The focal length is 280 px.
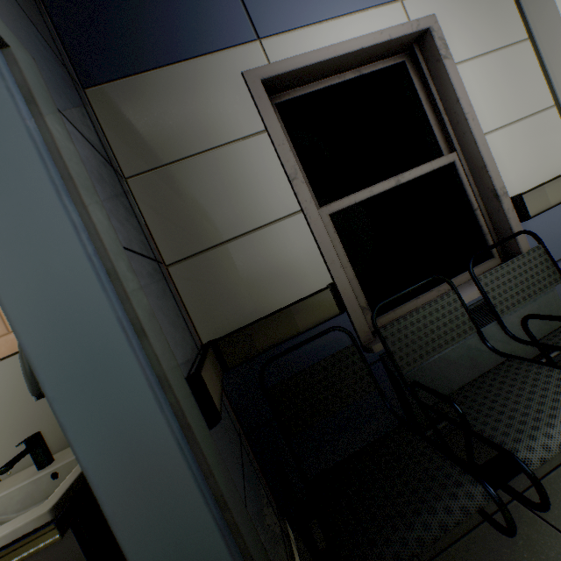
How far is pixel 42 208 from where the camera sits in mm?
621

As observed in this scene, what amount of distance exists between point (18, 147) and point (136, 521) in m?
0.87

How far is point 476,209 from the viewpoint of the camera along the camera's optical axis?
6.46 feet

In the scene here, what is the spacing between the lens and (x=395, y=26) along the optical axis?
176cm

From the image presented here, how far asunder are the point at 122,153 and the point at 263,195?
765 mm

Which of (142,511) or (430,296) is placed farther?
(430,296)

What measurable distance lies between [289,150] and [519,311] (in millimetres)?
1697

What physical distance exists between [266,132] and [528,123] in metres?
1.85

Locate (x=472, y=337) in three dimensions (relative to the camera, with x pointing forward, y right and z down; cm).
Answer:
(165, 113, 34)

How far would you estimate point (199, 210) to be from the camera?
153cm

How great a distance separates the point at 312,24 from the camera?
1.69 metres

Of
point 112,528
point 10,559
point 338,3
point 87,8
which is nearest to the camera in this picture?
point 112,528

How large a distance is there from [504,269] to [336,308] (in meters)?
1.01

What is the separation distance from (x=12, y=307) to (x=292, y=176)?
1.36 meters

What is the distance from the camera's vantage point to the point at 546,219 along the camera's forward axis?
6.39ft

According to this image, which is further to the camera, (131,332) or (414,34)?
(414,34)

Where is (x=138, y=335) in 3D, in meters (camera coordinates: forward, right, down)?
(0.70, -0.35, 0.14)

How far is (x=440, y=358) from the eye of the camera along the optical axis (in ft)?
5.28

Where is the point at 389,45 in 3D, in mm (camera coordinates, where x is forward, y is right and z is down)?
(1808, 703, -1517)

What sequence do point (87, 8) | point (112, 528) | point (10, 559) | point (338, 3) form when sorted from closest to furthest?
point (112, 528) → point (10, 559) → point (87, 8) → point (338, 3)

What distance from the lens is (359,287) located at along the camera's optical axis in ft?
5.88

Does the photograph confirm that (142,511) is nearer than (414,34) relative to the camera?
Yes

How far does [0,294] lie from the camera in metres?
0.60
